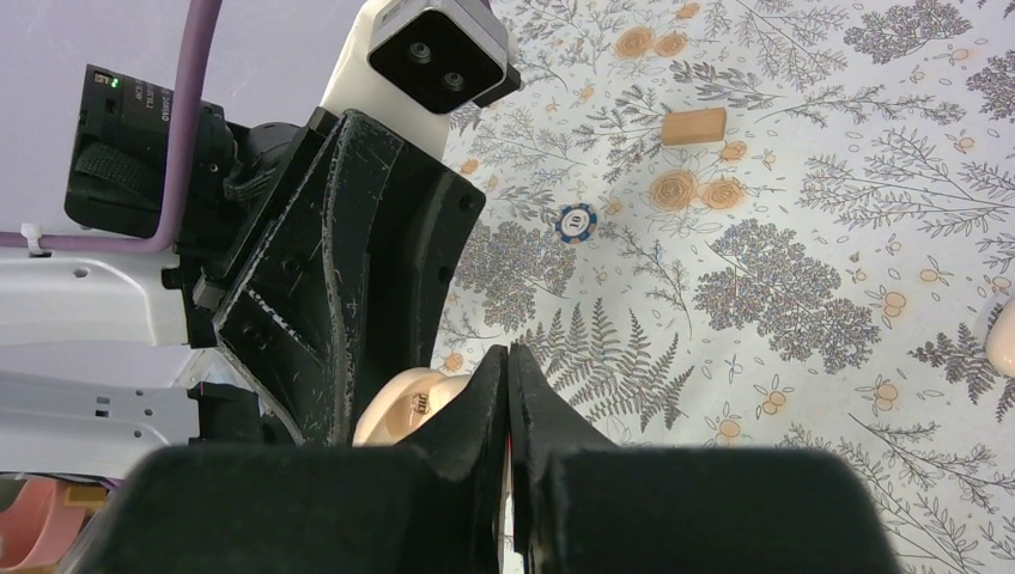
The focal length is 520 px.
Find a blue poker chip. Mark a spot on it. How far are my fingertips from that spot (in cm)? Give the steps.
Where the fingertips would meet: pixel (509, 356), depth: about 14.9 cm
Blue poker chip: pixel (576, 221), depth: about 47.4 cm
Ahead = object depth - fingertip depth = 47.4 - 14.9 = 32.5 cm
Right of the fingertips: about 5.9 cm
Down from the fingertips: about -8.3 cm
Straight-line distance = sqrt(ahead^2 + right^2 + down^2) = sqrt(32.5^2 + 5.9^2 + (-8.3)^2) = 34.1 cm
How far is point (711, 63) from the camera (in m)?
0.461
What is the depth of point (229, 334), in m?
0.189
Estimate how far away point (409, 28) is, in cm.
18.2
